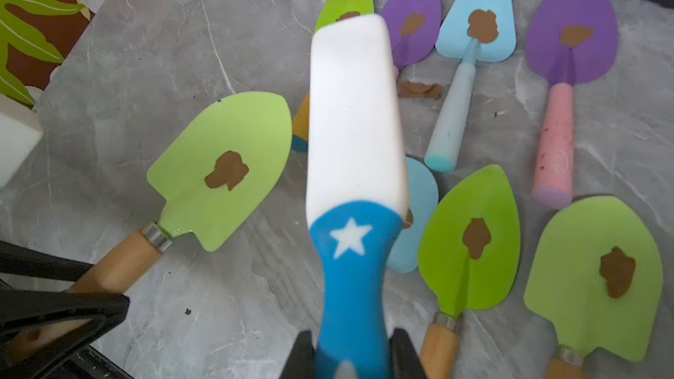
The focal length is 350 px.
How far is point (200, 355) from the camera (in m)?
0.307
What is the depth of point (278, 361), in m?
0.286
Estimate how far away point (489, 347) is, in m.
0.249
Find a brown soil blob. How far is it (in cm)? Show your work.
Location: (231, 171)
Opposite edges: (216, 187), (240, 155)
Span in the image = sqrt((240 - 216)^2 + (187 - 155)^2) = 40 px
True span: about 2.4 cm
Distance = focal length * true span / span in the image = 350 * 2.4 / 40 = 21.0 cm
